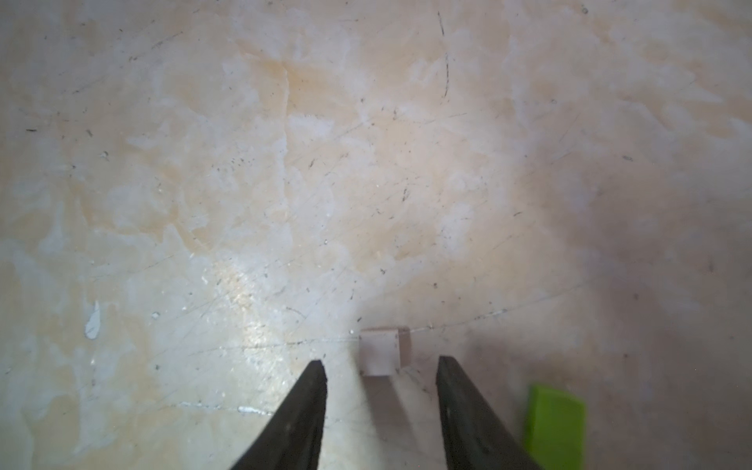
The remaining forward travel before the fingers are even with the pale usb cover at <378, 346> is 0.8 inches.
